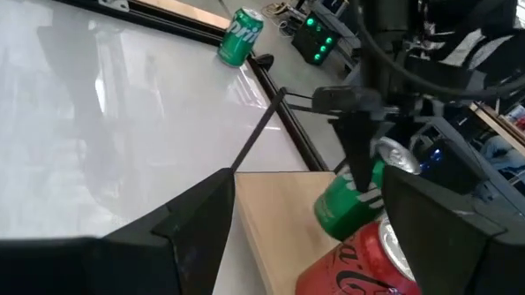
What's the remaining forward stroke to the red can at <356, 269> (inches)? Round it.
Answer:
Measured along the approach axis, the fingertips are short of the red can at <356, 269> by 3 inches.
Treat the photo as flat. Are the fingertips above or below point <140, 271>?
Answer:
The fingertips appear above point <140, 271> in the photo.
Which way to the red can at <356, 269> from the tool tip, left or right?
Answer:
To center on the red can at <356, 269>, the arm must translate right.
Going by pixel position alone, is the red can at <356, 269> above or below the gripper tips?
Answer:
The red can at <356, 269> appears below the gripper tips in the image.
